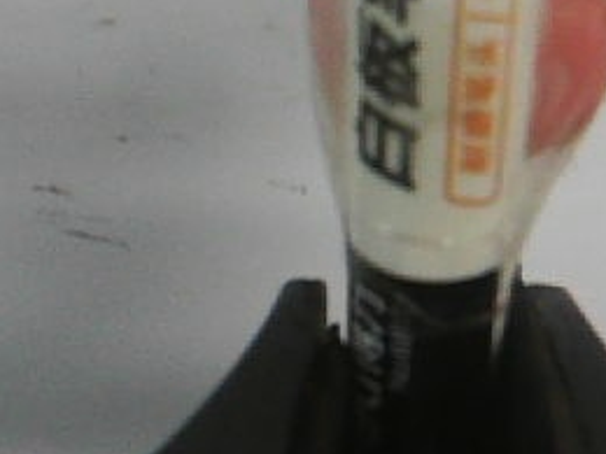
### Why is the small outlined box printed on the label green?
It isn't green; it's orange.

### Where along the depth axis is the spot @ (x=444, y=133), counting from the camera, in cm?
8.5 centimeters.

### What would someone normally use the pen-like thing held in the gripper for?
It looks like a marker, which is normally used for writing or drawing on a surface.

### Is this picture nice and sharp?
No, it's rather blurry and grainy, though the large printed characters still stand out.

### Looking at this photo, what's the depth of the spot at pixel (x=367, y=320), in cm?
10.3 centimeters.

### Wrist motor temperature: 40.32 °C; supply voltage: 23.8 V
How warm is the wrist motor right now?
40.32 °C

